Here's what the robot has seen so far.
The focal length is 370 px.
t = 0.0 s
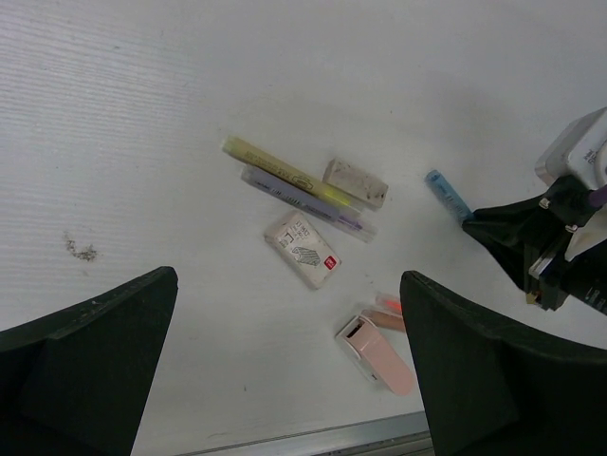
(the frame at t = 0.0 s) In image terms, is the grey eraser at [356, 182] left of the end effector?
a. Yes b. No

b. No

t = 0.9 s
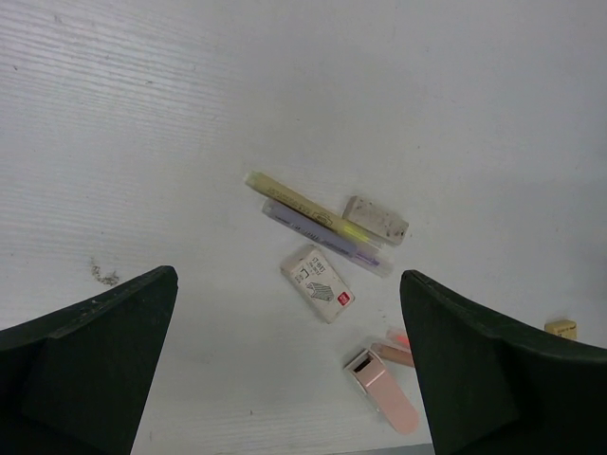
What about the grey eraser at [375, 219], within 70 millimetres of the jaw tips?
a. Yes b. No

b. No

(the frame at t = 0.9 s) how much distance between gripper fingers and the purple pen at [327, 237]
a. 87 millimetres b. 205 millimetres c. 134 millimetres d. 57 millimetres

c. 134 millimetres

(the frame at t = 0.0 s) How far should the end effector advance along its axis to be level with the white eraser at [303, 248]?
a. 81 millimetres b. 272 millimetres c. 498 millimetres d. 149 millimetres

a. 81 millimetres

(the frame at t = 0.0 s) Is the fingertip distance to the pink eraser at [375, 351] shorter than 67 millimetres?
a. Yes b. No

b. No

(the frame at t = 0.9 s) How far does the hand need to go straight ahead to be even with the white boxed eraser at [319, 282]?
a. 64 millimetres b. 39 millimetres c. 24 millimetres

a. 64 millimetres

